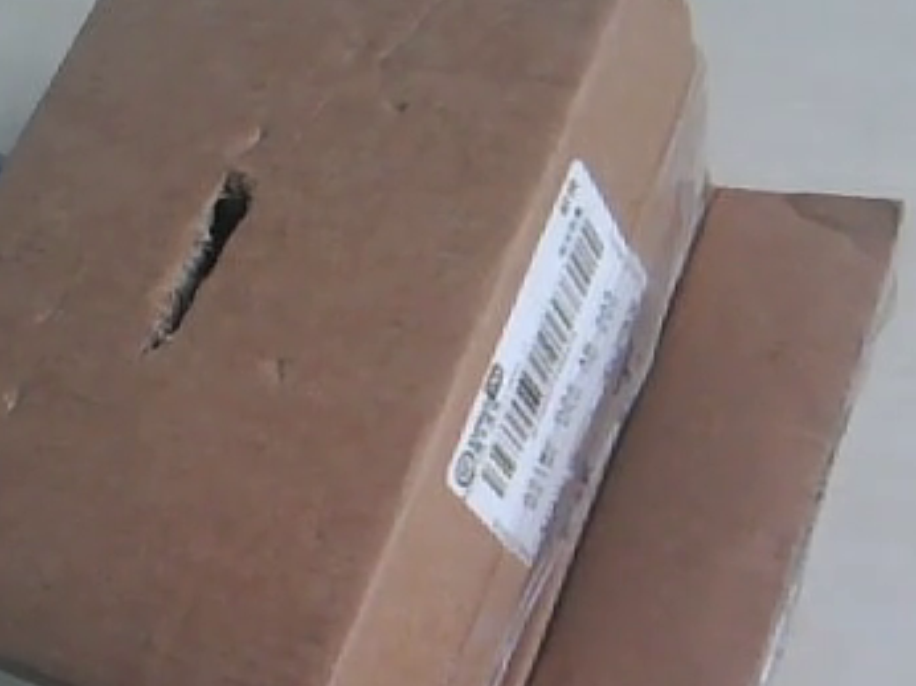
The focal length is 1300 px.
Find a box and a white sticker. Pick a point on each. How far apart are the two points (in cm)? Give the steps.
Box: at (234, 441), depth: about 25.7 cm
White sticker: at (562, 343), depth: about 27.7 cm
Gap in the image plane: about 7.1 cm
Depth gap = 27.7 - 25.7 = 2.0 cm
Total distance = sqrt(gap in the image plane^2 + depth gap^2) = sqrt(7.1^2 + 2.0^2) = 7.4 cm
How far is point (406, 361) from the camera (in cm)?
25.1
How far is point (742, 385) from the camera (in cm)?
33.9
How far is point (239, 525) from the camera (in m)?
0.25
